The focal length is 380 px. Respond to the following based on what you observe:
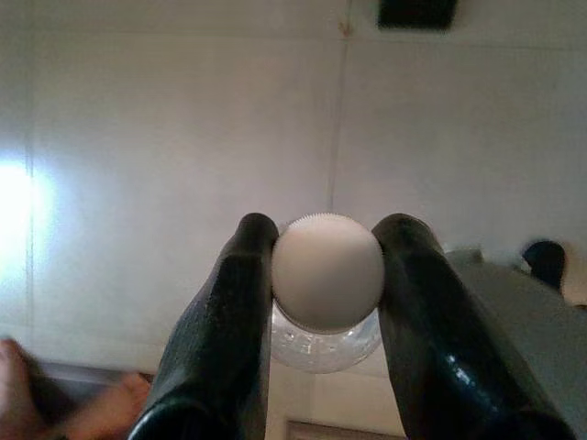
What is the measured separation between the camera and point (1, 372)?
72.4cm

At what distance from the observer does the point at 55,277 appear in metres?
0.748

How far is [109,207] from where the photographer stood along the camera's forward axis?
71.4 centimetres

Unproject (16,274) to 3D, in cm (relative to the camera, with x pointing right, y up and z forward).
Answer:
(-57.6, -11.6, 76.1)

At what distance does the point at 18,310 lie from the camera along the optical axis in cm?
77.0

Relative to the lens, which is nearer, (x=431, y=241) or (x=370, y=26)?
(x=431, y=241)

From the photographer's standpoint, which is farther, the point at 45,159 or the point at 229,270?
the point at 45,159

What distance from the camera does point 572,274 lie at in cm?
62.5

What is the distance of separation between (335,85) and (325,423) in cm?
61.3

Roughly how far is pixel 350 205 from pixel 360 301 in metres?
0.579

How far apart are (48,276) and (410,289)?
2.839ft

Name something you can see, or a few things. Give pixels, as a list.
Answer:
- clear plastic bottle (326, 276)

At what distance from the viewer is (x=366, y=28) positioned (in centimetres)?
62.6

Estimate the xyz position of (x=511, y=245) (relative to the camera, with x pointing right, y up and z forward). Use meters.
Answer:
(0.364, -0.046, 0.632)

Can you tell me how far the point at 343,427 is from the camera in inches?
26.92

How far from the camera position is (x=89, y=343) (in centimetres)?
75.7

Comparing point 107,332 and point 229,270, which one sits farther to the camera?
point 107,332

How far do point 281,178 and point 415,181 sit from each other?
0.758ft
